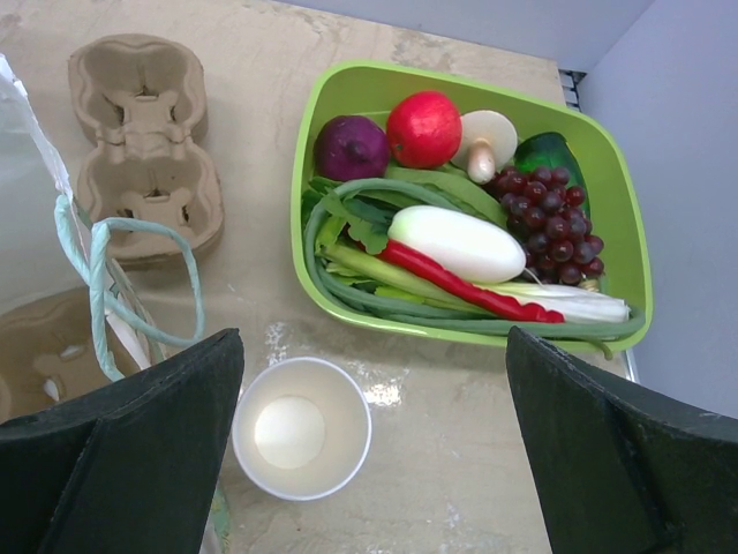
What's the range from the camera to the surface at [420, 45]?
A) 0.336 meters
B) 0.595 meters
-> B) 0.595 meters
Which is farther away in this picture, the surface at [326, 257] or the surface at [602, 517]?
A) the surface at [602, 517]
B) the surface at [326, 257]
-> B) the surface at [326, 257]
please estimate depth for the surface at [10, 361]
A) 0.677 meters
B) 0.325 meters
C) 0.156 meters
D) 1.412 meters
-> B) 0.325 meters
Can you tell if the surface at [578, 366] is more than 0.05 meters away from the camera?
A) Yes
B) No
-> A) Yes
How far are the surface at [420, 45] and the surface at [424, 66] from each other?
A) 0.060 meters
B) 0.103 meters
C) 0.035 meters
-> C) 0.035 meters
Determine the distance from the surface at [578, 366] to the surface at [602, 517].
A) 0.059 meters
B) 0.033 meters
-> B) 0.033 meters
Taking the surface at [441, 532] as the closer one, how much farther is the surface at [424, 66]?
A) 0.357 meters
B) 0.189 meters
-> B) 0.189 meters
